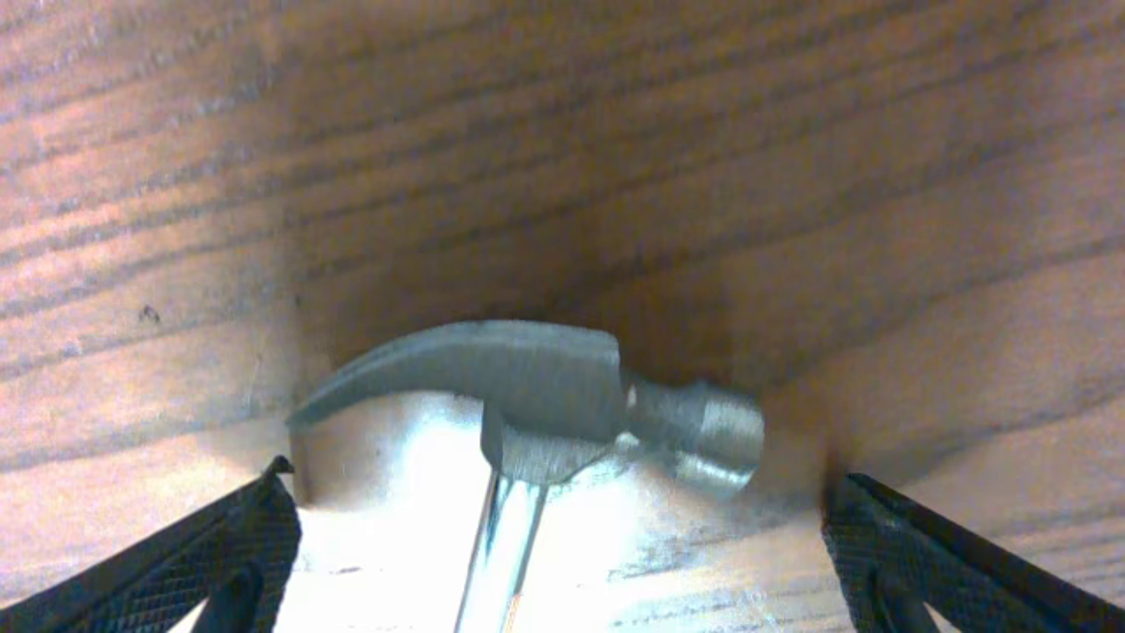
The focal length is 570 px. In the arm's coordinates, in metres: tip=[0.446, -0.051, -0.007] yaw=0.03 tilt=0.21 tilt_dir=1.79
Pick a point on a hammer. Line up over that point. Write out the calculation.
Hammer: at (572, 410)
Where the gripper would land: (557, 506)
Offset right in the picture ≈ 0.003 m
Offset up in the picture ≈ 0.023 m
Picture right, in the arm's axes = (cos(yaw), sin(yaw)) = (cos(0.03), sin(0.03)) = (1.000, 0.030)
Picture up, in the arm's axes = (-sin(yaw), cos(yaw)) = (-0.030, 1.000)
Move = offset right × picture right + offset up × picture up = 0.003 × (1.000, 0.030) + 0.023 × (-0.030, 1.000) = (0.002, 0.023) m
Goal = tip + move = (0.446, -0.051) + (0.002, 0.023) = (0.448, -0.028) m
Length of the move = √(0.002² + 0.023²) = 0.023 m
Lined up already (within 0.02 m)? 0.023 ≥ 0.02, so no
